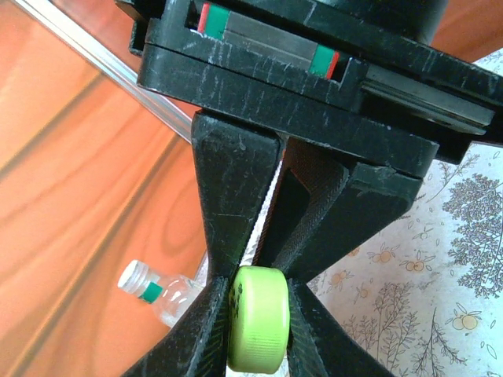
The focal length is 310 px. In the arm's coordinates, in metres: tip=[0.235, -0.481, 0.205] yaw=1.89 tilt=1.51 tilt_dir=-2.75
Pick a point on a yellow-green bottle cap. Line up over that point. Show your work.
Yellow-green bottle cap: pixel (259, 318)
Going straight down, the gripper lands at: (257, 293)
Gap right in the image ~ 0.008 m
Gap up in the image ~ -0.015 m
Image right, in the arm's axes = (cos(yaw), sin(yaw)) = (cos(1.89), sin(1.89)) = (-0.314, 0.949)
Image up, in the arm's axes = (-sin(yaw), cos(yaw)) = (-0.949, -0.314)
Move = gap right * image right + gap up * image up = 0.008 * (-0.314, 0.949) + (-0.015) * (-0.949, -0.314) = (0.012, 0.012) m
Target = tip + move = (0.235, -0.481) + (0.012, 0.012) = (0.247, -0.469) m
Length of the move = sqrt(0.012**2 + 0.012**2) = 0.017 m
Already lined up (within 0.02 m)? 0.017 < 0.02, so yes
